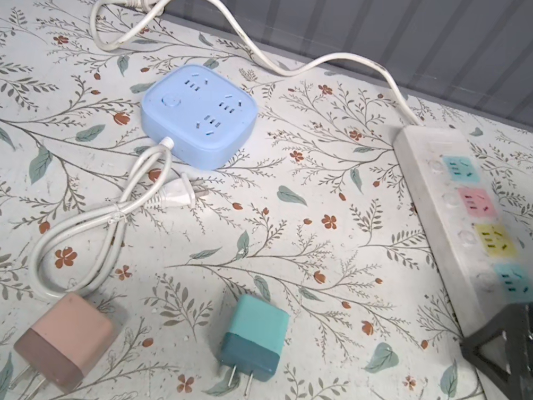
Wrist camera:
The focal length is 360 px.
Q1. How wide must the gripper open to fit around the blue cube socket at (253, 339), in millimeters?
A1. 40 mm

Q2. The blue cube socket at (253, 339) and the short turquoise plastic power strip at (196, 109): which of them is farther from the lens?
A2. the short turquoise plastic power strip

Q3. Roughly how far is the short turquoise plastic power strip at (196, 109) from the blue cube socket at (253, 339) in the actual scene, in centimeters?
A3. 21.3 cm

